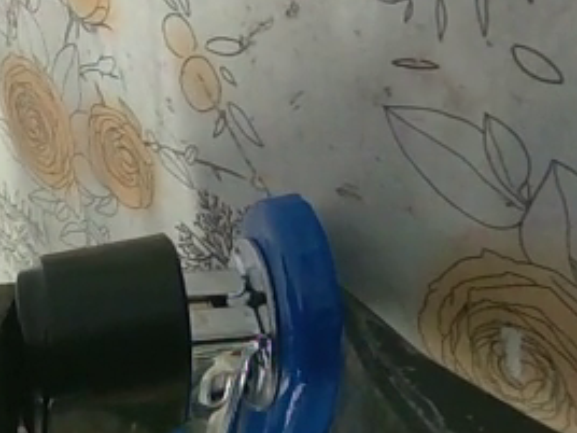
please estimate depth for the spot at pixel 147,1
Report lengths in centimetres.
16.3

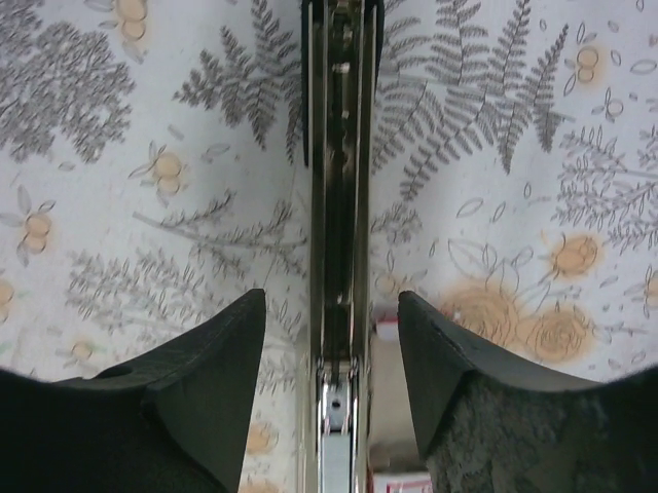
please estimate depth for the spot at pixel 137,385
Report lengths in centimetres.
6.0

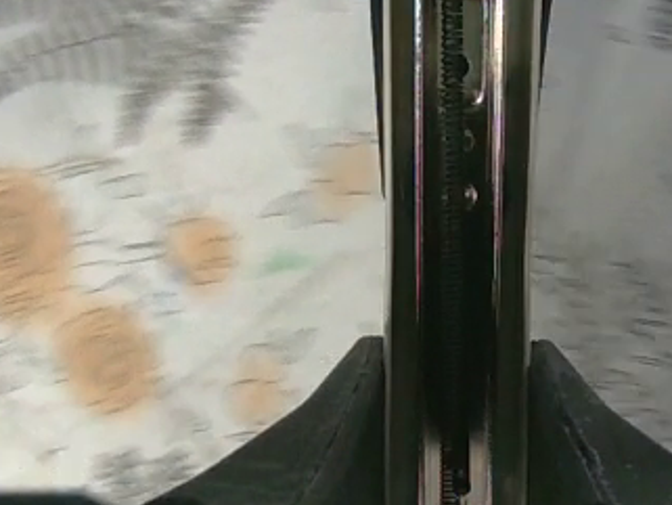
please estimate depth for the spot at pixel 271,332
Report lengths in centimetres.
19.9

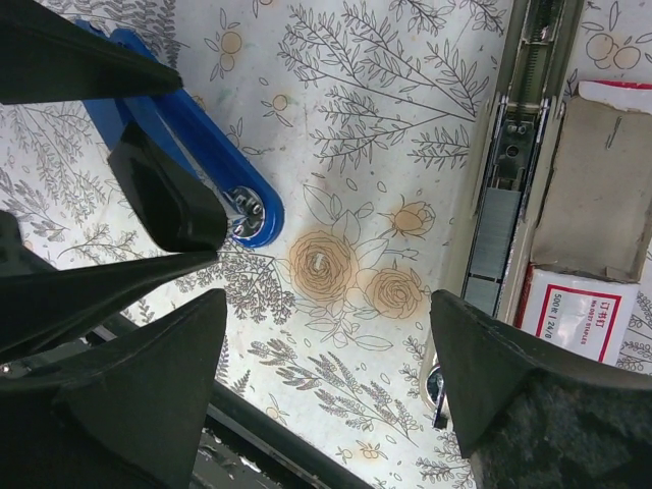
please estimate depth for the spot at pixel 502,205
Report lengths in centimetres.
14.9

